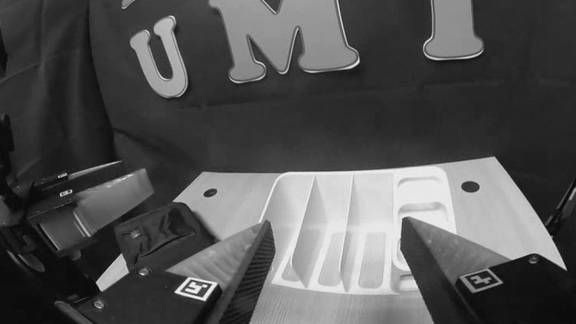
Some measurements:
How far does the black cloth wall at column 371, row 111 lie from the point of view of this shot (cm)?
58.9 cm
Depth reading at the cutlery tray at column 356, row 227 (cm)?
52.9 cm
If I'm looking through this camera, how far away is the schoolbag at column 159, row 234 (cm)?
59.2 cm
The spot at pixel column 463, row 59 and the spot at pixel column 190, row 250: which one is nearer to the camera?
The spot at pixel column 463, row 59
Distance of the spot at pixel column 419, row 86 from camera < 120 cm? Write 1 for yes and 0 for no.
1
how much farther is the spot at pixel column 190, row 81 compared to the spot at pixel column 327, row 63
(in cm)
16.6 cm
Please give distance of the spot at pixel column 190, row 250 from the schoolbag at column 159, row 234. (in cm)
13.0 cm
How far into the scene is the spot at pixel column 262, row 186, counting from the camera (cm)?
83.6 cm
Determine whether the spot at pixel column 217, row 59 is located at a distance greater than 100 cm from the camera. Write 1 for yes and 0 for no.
0
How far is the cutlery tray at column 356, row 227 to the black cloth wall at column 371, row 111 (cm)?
32.3 cm
